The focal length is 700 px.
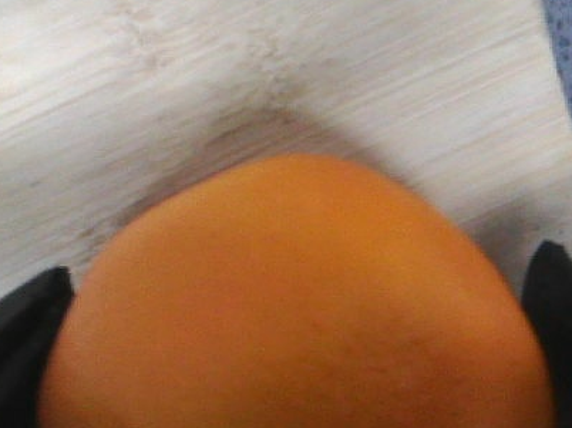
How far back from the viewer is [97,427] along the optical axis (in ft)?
0.280

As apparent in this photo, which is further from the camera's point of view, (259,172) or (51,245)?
(51,245)

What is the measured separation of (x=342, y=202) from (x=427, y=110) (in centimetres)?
4.2

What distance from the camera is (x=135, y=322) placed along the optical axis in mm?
88

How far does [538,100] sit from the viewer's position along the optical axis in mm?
128

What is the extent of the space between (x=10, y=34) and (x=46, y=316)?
5.5 centimetres

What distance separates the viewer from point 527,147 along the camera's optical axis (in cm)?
13.0

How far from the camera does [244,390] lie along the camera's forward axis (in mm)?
81

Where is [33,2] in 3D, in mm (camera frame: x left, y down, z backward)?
(45, -38, -125)

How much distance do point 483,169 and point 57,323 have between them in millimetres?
79

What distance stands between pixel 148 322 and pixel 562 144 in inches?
3.36

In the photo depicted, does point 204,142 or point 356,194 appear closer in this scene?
point 356,194

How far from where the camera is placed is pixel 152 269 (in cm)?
9.2

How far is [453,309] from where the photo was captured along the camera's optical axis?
0.291 feet

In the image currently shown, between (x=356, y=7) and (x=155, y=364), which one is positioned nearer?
(x=155, y=364)

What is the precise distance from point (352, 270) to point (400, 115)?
0.164ft

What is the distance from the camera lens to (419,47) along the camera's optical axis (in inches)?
4.98

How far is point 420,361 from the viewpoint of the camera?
3.32 inches

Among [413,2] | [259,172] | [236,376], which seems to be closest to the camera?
[236,376]

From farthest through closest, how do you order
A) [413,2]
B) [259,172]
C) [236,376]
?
[413,2], [259,172], [236,376]

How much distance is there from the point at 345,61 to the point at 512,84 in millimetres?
32

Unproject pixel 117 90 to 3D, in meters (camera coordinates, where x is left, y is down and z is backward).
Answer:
(0.031, -0.023, -0.128)

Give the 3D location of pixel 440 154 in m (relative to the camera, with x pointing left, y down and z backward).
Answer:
(-0.029, -0.011, -0.130)
